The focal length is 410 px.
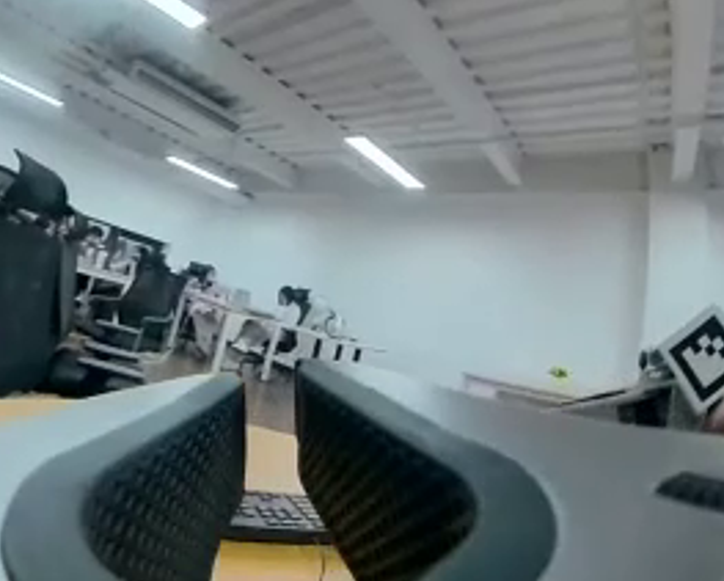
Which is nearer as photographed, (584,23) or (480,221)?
(584,23)

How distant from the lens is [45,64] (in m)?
2.995

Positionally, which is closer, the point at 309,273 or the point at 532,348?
the point at 532,348

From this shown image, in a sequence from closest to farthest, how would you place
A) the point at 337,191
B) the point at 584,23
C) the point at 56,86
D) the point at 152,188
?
the point at 584,23 < the point at 56,86 < the point at 152,188 < the point at 337,191

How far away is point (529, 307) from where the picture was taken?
13.382 feet

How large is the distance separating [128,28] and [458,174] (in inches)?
142.04

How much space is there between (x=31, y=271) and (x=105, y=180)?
363.4 cm

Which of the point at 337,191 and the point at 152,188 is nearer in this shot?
the point at 152,188

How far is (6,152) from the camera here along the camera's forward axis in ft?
10.562

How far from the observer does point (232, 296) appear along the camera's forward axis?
484.5cm

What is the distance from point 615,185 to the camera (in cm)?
373.8

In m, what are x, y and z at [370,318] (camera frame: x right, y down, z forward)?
(0.094, 0.309, 4.797)

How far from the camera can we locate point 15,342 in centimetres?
95.6

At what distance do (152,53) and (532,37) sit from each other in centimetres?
315.2

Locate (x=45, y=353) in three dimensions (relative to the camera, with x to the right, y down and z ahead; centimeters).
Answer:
(-100.3, 26.6, 114.3)

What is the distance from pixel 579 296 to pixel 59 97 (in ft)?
18.522

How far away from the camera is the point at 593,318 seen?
3.825m

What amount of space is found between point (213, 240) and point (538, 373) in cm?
389.7

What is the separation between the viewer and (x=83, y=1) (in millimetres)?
2234

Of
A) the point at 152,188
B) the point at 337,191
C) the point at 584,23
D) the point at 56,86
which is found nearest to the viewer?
the point at 584,23

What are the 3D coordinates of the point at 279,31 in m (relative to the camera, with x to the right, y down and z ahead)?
(-0.549, -1.866, 2.573)

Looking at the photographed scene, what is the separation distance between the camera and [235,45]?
2.786 m

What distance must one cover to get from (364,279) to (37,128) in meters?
4.098
